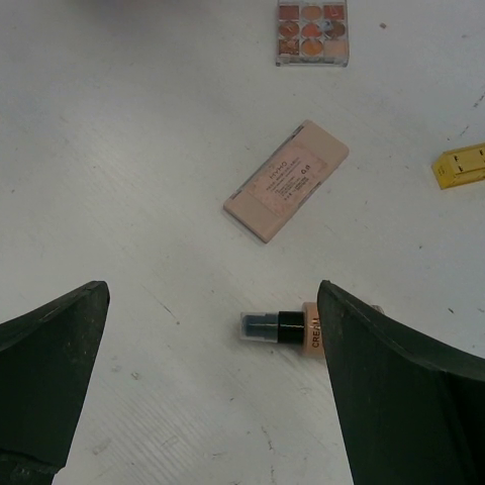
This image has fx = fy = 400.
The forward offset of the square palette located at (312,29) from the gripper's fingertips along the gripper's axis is 30.5 centimetres.
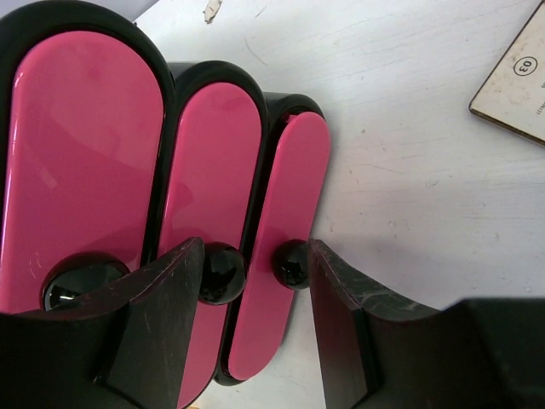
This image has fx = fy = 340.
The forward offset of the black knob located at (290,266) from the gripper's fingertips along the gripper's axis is 1.7 centimetres.
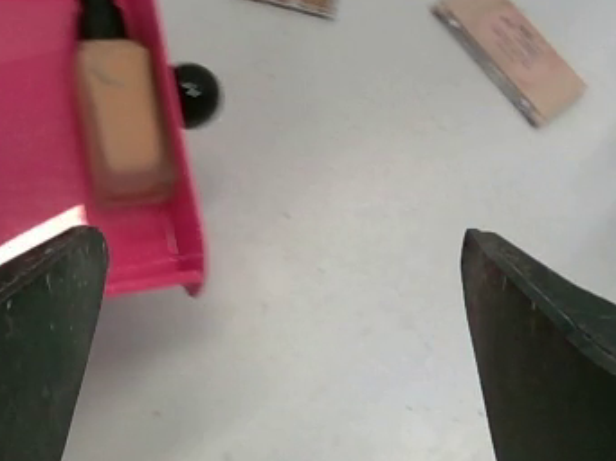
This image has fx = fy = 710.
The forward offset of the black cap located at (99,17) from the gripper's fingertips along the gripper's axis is 16.6 centimetres.
